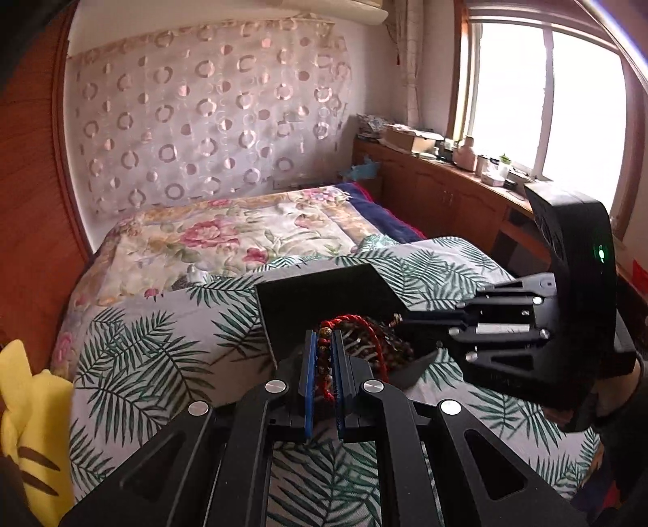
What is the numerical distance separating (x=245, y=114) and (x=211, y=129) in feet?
0.913

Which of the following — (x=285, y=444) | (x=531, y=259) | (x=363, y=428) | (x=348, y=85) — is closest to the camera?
(x=363, y=428)

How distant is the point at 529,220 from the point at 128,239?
195.6 cm

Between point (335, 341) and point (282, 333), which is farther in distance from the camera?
point (282, 333)

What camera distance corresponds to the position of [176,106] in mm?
1256

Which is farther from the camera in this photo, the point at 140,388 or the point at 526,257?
the point at 526,257

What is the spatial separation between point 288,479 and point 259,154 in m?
2.059

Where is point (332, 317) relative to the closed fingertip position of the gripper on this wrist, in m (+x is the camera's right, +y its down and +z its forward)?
(0.010, 0.012, 0.146)

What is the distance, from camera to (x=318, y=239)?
38.41 inches

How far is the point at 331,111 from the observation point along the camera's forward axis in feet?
5.821

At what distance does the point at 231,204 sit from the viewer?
1.236 meters

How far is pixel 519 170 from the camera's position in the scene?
3.976 feet

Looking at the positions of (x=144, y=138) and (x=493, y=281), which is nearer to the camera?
(x=493, y=281)

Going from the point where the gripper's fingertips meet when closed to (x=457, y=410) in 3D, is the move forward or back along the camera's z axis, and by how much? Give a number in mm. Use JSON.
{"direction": "back", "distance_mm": 67}

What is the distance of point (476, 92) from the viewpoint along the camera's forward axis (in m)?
1.272

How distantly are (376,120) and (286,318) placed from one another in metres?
2.152

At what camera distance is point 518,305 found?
14.0 cm

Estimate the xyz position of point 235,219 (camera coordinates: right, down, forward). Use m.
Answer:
(-0.416, -0.270, 1.110)

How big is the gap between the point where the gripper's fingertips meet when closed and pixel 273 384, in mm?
54

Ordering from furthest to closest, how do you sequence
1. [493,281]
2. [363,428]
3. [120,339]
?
1. [493,281]
2. [120,339]
3. [363,428]

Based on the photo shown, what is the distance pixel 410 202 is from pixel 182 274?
152.5 centimetres

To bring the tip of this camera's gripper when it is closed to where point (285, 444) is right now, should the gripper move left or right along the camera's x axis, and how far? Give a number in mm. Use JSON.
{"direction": "left", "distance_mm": 31}

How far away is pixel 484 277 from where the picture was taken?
36.0 cm

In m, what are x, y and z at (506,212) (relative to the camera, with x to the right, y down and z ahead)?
(0.958, -0.332, 1.016)

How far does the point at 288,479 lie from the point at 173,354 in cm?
16.9

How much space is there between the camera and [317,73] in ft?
4.981

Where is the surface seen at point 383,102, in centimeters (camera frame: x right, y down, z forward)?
(56.2, -163.7, 188.8)
